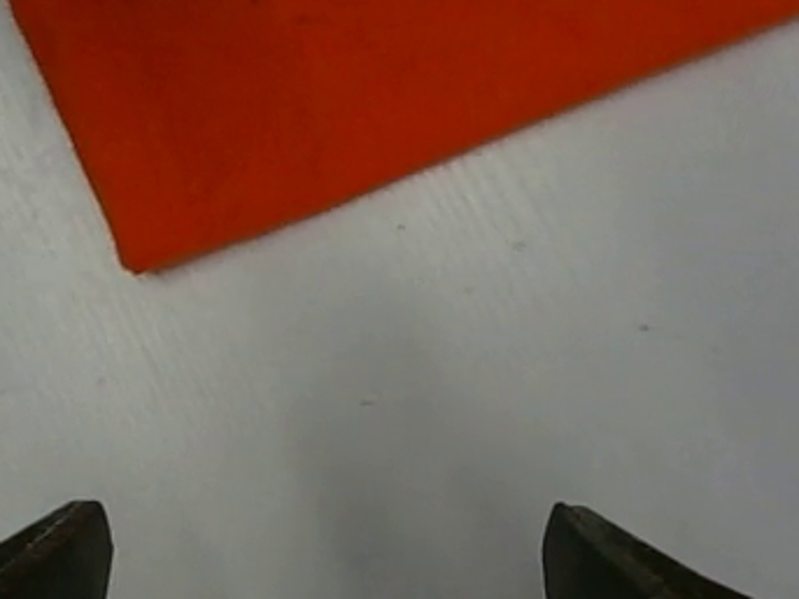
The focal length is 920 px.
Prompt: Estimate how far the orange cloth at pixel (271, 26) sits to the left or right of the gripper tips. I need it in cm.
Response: 1.3 centimeters left.

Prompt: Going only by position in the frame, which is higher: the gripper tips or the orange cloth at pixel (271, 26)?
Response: The orange cloth at pixel (271, 26).

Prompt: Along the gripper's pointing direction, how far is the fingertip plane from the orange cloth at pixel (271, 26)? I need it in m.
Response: Approximately 0.122 meters.

